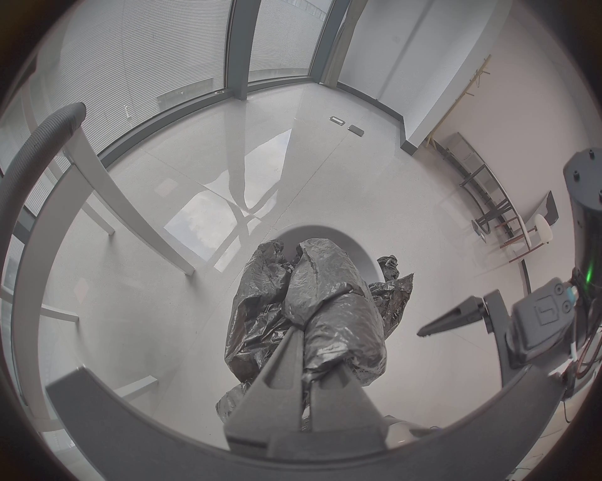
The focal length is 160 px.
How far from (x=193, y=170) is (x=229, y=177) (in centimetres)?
16.7

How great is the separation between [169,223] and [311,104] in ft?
4.70

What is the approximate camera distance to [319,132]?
2.986ft

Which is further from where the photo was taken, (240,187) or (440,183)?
(440,183)

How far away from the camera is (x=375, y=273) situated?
0.28 meters

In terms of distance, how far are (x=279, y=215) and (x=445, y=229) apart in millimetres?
1045

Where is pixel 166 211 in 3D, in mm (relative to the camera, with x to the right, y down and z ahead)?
(-475, -107, 468)

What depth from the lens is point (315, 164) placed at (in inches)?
29.03

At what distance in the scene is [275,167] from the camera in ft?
2.19

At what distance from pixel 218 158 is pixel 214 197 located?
0.744 ft

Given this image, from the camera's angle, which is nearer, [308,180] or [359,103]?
[308,180]

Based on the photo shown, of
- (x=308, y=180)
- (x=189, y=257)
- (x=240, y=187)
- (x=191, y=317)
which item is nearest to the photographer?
(x=191, y=317)

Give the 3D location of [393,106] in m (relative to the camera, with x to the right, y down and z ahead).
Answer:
(1.320, -1.932, 1.690)

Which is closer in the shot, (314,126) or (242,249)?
(242,249)

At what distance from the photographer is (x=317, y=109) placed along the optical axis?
1108 mm

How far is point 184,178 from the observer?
1.780 feet

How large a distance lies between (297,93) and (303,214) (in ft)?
4.86

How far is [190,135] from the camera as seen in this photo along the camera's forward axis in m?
0.66

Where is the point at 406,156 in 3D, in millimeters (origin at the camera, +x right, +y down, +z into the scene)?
(897, -721, 1131)

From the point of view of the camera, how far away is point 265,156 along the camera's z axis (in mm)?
689

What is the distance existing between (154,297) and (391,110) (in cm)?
295.2

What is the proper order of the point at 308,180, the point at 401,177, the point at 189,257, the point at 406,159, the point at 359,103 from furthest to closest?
1. the point at 359,103
2. the point at 406,159
3. the point at 401,177
4. the point at 308,180
5. the point at 189,257

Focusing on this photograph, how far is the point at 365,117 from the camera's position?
1329 millimetres
